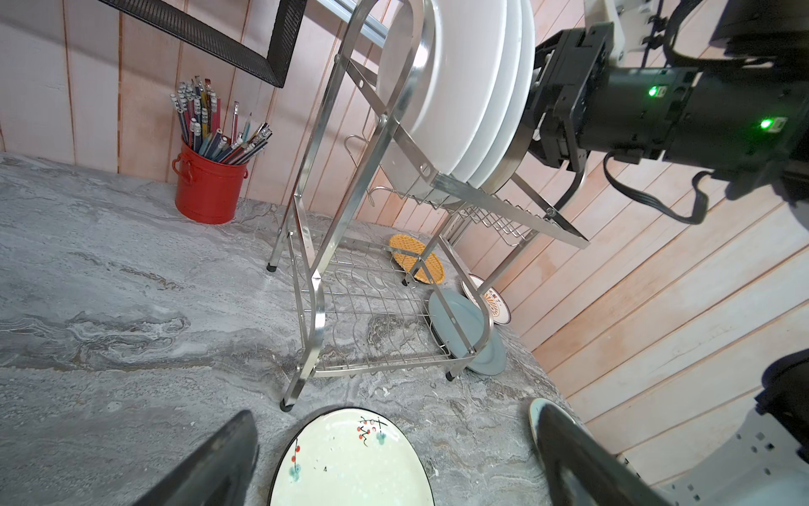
- Is the cream floral plate at pixel (349, 464) beyond where the jaws end up after a 4 inches advance along their pointing direction?
- Yes
- Find the gripper displacement, left-right and up-down in the camera view, that aligns it with the cream floral plate at pixel (349, 464). Use inches.
- Left by 2.1 inches, down by 10.8 inches
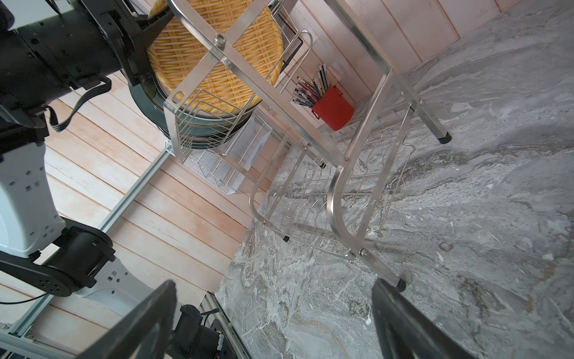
- Is the orange lattice plate at pixel (224, 85) beyond where the jaws end up after a 8 inches advance along their pointing direction?
- Yes
- Find the gripper displacement, left-right and up-down in the camera view, that aligns it with the orange lattice plate at pixel (224, 85). Use inches.
- Left by 2.6 inches, up by 2.6 inches
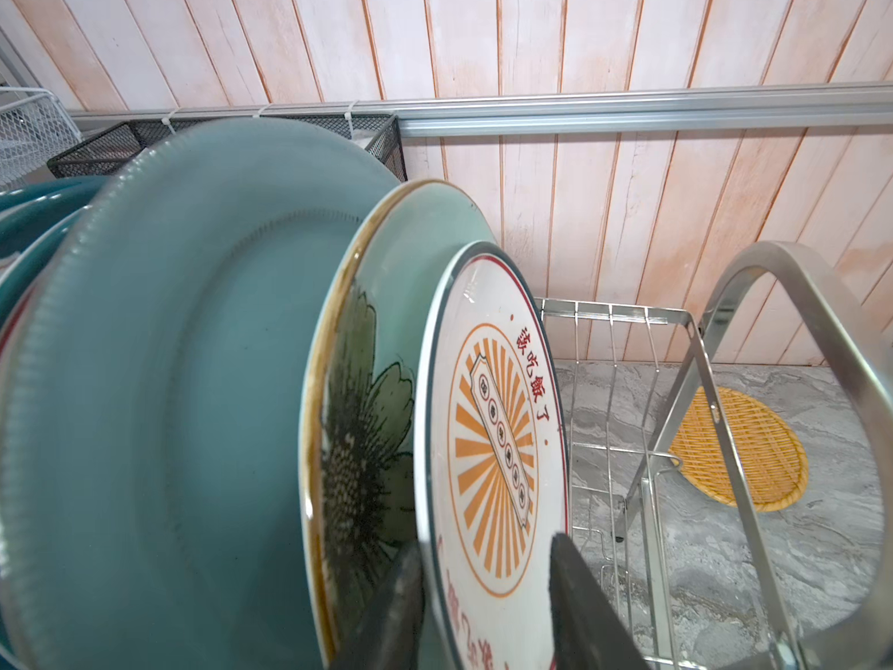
- Is the white sunburst plate at pixel (499, 436) beyond where the jaws end up after a 1.4 inches advance along their pointing direction?
- Yes
- Find the gripper displacement, left-right and up-down in the camera view, that aligns it with the steel dish rack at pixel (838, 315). Use inches.
- Right by 4.8 inches, up by 1.4 inches
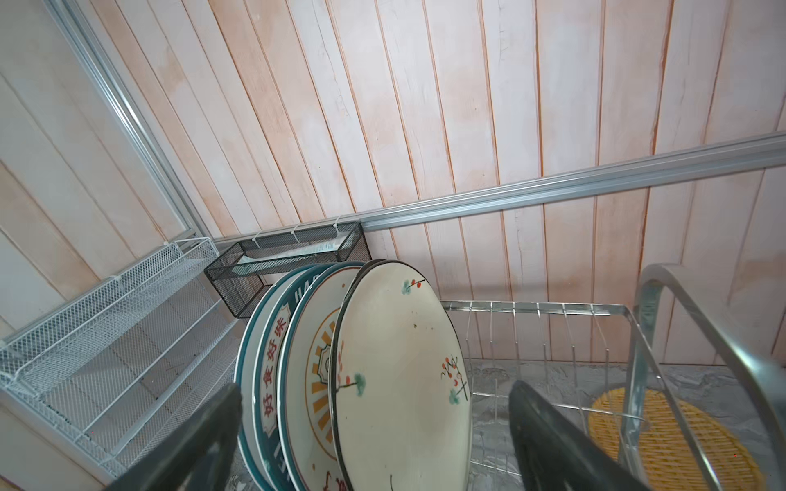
- Is the cream floral plate at pixel (399, 383) beyond where the jaws end up after a 7.9 inches advance along their pointing direction?
- No
